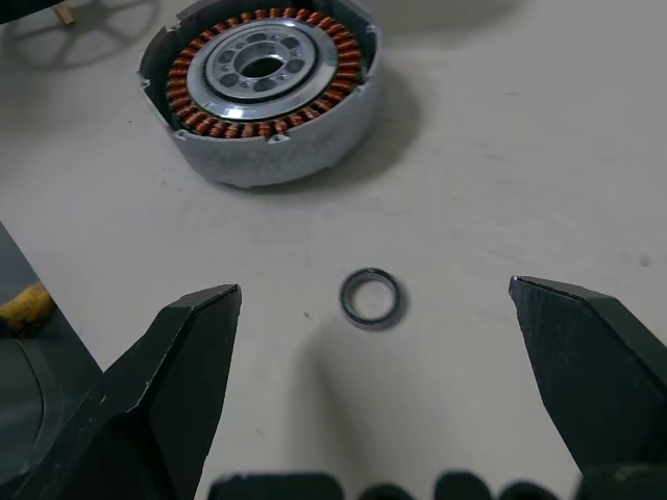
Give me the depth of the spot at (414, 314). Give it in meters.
around 0.127 m
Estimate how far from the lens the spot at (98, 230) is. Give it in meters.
around 0.154 m
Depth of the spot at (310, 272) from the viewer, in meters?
around 0.137 m
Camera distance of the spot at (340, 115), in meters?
around 0.138 m
